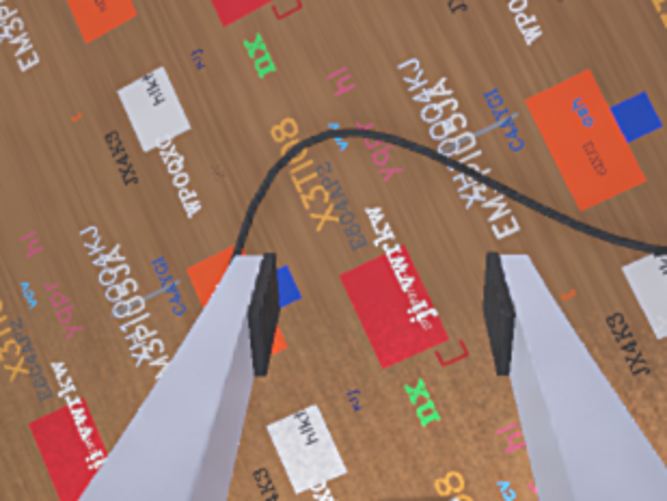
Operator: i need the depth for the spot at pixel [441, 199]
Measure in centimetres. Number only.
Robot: 40
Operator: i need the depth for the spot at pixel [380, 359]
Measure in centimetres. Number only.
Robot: 42
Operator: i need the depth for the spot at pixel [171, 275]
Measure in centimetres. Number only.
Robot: 44
